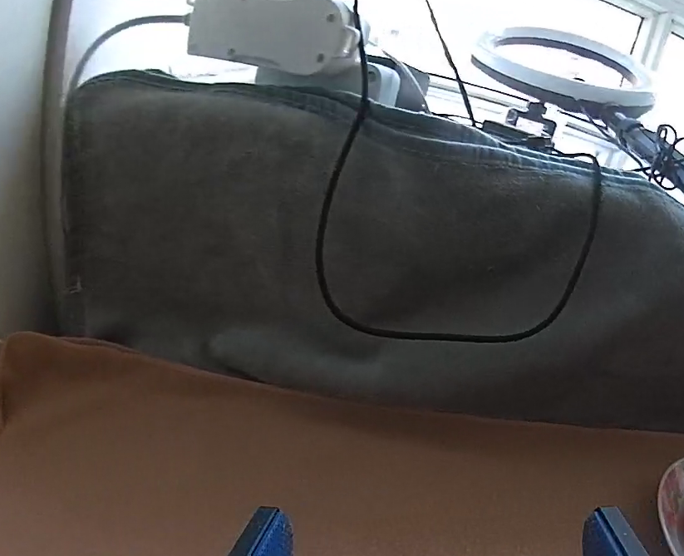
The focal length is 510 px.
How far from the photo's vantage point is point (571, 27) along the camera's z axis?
925 millimetres

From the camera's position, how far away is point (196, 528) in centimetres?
24.2

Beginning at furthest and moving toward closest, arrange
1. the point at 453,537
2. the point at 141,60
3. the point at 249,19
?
the point at 141,60
the point at 249,19
the point at 453,537

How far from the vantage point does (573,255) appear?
289mm

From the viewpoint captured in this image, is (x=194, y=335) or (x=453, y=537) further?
(x=194, y=335)

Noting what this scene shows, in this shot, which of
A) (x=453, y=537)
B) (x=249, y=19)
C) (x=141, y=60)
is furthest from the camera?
(x=141, y=60)

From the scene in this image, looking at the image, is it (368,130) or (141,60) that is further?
(141,60)

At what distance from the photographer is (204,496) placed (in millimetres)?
262

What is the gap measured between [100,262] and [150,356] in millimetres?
74

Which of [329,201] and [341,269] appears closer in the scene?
[329,201]

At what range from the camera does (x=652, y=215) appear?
28.0 cm

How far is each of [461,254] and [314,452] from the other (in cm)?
15.0

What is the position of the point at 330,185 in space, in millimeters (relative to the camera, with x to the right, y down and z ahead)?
(-7, -48, 266)

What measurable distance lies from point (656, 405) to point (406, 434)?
0.196 meters

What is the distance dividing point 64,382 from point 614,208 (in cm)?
37.0

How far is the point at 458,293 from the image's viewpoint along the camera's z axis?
0.303 meters

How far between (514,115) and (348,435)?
496 millimetres

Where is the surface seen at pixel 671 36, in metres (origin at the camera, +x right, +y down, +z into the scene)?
(0.676, -0.582, 0.873)

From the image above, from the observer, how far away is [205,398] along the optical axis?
0.330 metres

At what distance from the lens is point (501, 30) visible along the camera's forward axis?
0.645 m

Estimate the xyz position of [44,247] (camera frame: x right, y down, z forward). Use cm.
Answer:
(-22.0, -3.3, 33.2)

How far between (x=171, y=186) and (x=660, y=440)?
0.406 meters

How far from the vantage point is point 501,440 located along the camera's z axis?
12.90 inches
